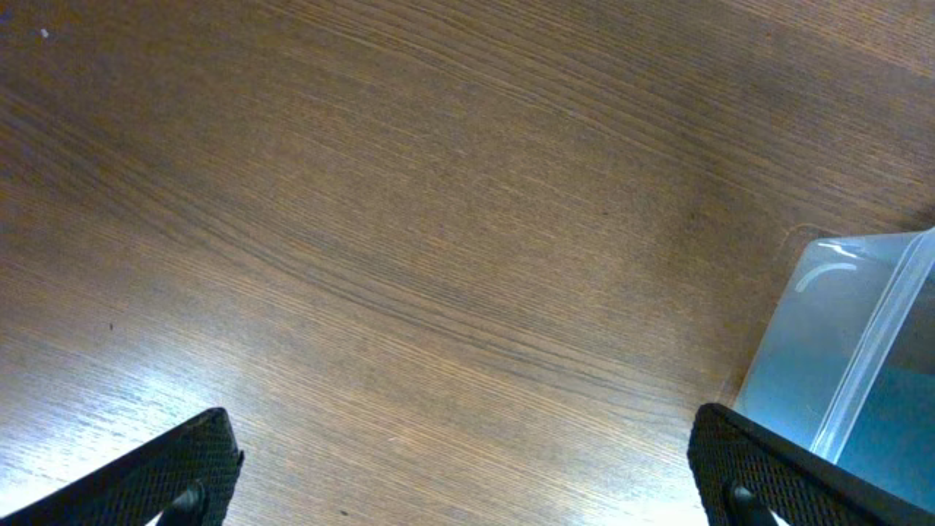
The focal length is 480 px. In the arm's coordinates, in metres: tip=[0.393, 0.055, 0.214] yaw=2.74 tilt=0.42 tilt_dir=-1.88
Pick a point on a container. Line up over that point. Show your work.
Container: at (839, 385)
Where the gripper would land: (479, 300)
Gap right in the image ~ 0.160 m
Gap up in the image ~ -0.022 m
Image right, in the arm's axes = (cos(yaw), sin(yaw)) = (cos(2.74), sin(2.74)) = (-0.920, 0.391)
Image up, in the arm's axes = (-sin(yaw), cos(yaw)) = (-0.391, -0.920)
Move = gap right * image right + gap up * image up = 0.160 * (-0.920, 0.391) + (-0.022) * (-0.391, -0.920) = (-0.139, 0.083) m
Goal = tip + move = (0.393, 0.055) + (-0.139, 0.083) = (0.254, 0.138) m
Distance to move = sqrt((-0.139)**2 + 0.083**2) = 0.162 m
Lined up before moving (within 0.02 m)? 0.162 >= 0.02, so no
